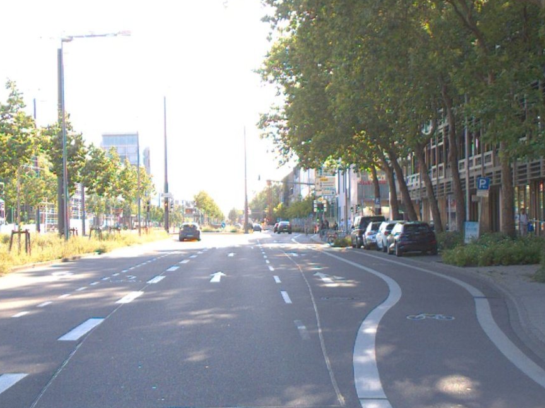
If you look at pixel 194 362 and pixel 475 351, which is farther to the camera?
pixel 475 351

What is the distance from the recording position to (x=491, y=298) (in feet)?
68.3

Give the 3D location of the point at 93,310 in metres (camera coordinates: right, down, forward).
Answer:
(-3.18, 1.80, 17.99)

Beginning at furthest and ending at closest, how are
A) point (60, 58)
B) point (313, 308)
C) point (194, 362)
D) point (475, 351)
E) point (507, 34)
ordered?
1. point (60, 58)
2. point (507, 34)
3. point (313, 308)
4. point (475, 351)
5. point (194, 362)

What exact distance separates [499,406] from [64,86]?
36200 mm

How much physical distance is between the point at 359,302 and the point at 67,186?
94.6 ft

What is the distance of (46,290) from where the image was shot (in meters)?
23.0

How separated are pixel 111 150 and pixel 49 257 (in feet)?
101

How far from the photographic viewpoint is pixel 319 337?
550 inches

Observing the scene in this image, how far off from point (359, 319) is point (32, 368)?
6.87m

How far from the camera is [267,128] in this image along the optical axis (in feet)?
261

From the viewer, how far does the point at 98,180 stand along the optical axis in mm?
56603

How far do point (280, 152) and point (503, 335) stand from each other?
64738 mm

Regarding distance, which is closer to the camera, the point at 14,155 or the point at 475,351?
the point at 475,351

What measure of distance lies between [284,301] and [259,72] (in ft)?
164

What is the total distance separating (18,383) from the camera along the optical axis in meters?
9.91

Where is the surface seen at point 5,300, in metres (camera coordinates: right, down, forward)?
(-5.30, 1.83, 20.06)

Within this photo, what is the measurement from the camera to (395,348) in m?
12.8

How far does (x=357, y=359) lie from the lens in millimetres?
11667

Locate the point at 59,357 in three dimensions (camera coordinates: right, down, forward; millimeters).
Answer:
(-2493, 1721, 11804)

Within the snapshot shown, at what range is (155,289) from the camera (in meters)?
23.2

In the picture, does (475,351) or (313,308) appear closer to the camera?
(475,351)

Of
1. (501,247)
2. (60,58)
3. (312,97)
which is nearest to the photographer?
(501,247)
